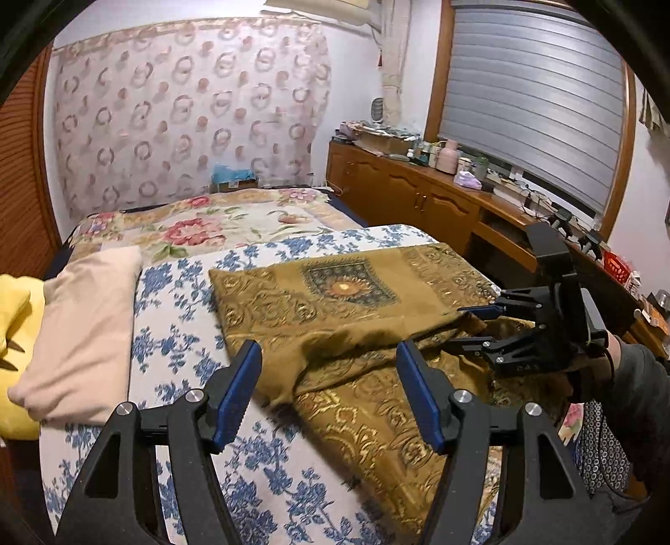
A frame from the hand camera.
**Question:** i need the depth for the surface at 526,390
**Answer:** 21 cm

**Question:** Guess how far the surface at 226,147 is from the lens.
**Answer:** 166 cm

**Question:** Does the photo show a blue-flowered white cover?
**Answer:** Yes

